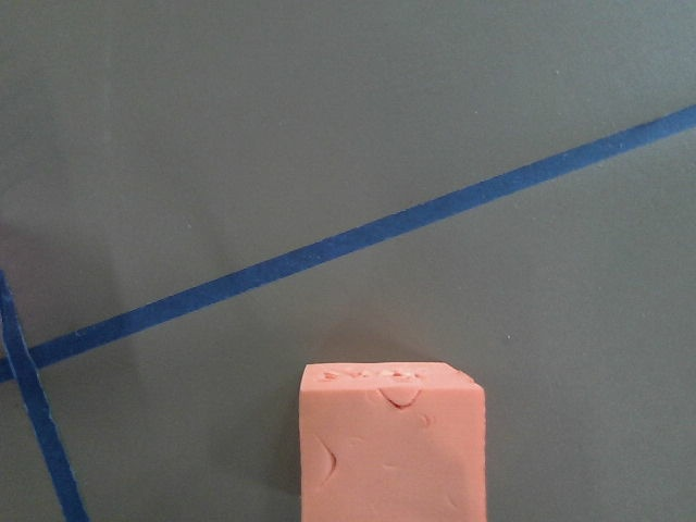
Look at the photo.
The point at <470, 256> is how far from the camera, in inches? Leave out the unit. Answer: 9.0
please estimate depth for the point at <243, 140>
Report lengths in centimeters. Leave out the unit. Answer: 22.5
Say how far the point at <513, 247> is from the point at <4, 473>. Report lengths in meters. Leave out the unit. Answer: 0.242
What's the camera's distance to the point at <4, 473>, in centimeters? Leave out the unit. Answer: 21.4
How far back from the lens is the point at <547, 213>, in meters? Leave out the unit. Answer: 0.230
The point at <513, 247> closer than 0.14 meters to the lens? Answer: nope
